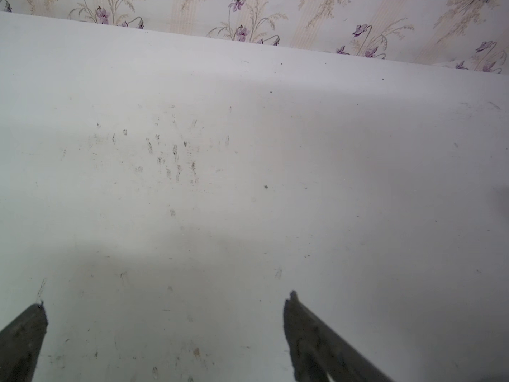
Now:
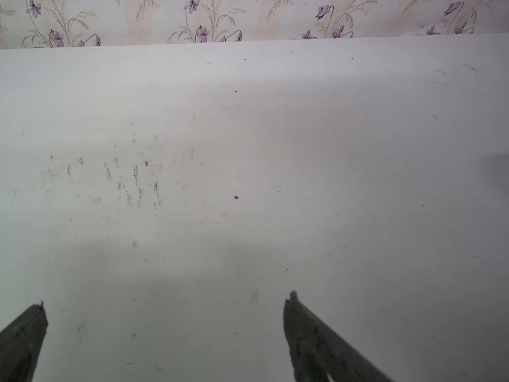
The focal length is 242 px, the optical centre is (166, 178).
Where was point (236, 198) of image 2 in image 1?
[266, 187]
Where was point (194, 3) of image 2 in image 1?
[239, 2]
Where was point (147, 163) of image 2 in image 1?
[185, 144]
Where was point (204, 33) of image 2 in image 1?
[243, 33]
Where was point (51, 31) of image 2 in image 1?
[99, 7]
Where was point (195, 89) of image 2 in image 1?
[232, 84]
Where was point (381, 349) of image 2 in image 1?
[387, 334]
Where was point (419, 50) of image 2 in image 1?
[447, 81]
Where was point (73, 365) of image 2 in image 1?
[116, 304]
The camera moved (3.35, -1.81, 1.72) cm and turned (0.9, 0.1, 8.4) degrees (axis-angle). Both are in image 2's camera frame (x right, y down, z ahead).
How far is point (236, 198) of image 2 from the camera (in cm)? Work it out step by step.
Same point in image 1: (266, 187)
Lens distortion: small
With the camera's turn undone = (266, 187) rotated by (-0.9, -0.1, -8.4) degrees = (266, 176)
Disparity in x = 266 − 236 = 30 px
Pixels from centre = 266 − 166 = 100 px
Depth = (focal length × move right − pixels from centre × move ahead) / disparity = (242 × 3.35 − 100 × 1.72) / 30 = (810.7 − 172) / 30 = 638.7 / 30 = 21.3 cm
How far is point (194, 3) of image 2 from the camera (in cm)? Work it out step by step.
Same point in image 1: (239, 2)
Lens distortion: small, but non-square pixels can throw off triangulation
Estimated depth ≈ 36.5 cm
